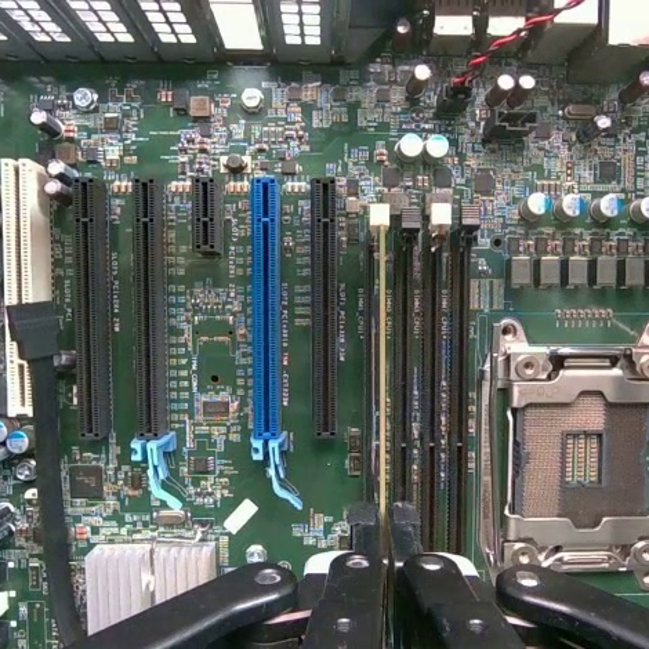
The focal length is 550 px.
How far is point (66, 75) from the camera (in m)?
0.192
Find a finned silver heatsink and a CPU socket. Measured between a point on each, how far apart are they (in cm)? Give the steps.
Finned silver heatsink: pixel (130, 576), depth ≈ 19.2 cm
CPU socket: pixel (582, 421), depth ≈ 20.1 cm
Offset across the image ≈ 17.3 cm
Depth offset = 20.1 − 19.2 = 0.9 cm
Total distance = √(offset across the image² + depth offset²) = √(17.3² + 0.9²) = 17.3 cm
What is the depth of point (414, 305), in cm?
19.8
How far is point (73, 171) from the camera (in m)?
0.189
